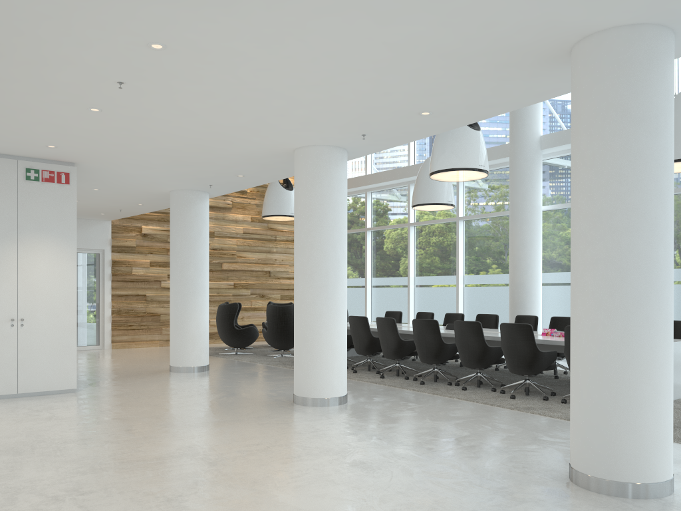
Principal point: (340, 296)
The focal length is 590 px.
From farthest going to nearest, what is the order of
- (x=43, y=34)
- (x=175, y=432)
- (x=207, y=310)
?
(x=207, y=310)
(x=175, y=432)
(x=43, y=34)

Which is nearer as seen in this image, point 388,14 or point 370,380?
point 388,14

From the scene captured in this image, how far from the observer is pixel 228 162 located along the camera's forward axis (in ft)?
26.0

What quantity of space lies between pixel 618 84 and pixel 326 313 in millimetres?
4029

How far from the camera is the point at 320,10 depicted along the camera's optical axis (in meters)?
3.67

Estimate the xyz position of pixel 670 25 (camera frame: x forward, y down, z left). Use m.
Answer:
(3.87, -1.78, -2.16)

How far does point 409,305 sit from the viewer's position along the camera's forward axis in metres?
15.4

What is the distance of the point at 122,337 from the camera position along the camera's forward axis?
14.4 m

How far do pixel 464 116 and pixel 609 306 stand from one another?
2728 mm

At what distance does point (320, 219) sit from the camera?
275 inches

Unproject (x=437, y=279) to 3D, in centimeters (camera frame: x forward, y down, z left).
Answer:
(1489, -44, -246)

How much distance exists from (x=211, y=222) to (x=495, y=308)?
25.2 ft

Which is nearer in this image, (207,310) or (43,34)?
(43,34)

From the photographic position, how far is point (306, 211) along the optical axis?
703 cm

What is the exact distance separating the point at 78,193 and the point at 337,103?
6773 millimetres

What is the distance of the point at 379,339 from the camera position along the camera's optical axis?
9.53m

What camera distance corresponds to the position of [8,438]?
542 cm

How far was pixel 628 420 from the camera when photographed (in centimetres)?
387

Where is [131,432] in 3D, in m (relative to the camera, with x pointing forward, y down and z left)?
(5.67, 1.31, 2.01)

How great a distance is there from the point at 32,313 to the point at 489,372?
704 centimetres

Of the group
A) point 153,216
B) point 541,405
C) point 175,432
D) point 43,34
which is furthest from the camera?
point 153,216

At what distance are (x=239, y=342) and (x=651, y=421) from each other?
981 centimetres

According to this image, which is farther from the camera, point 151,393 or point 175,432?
point 151,393
